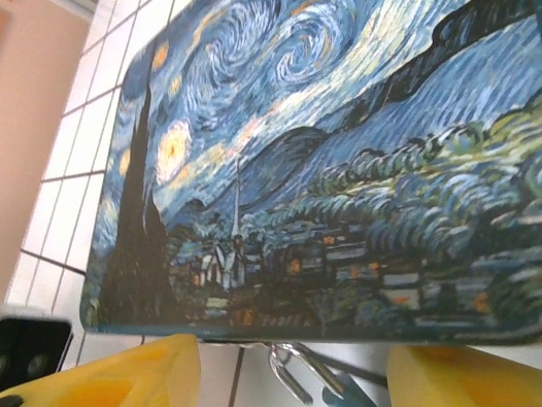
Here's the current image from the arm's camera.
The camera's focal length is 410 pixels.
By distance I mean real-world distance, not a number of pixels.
point-to-point distance pixel 496,353–pixel 499,262 = 0.079 m
point-to-point distance pixel 387,7–pixel 290,66 = 0.028 m
point-to-point distance pixel 405,318–pixel 479,328 = 0.012 m
more distant: pixel 290,66 or pixel 479,328 = Pixel 290,66
pixel 387,7 depth value = 0.084 m
deeper object, pixel 405,318 vs pixel 496,353 = Pixel 496,353
pixel 167,142 depth (from camera) = 0.145 m
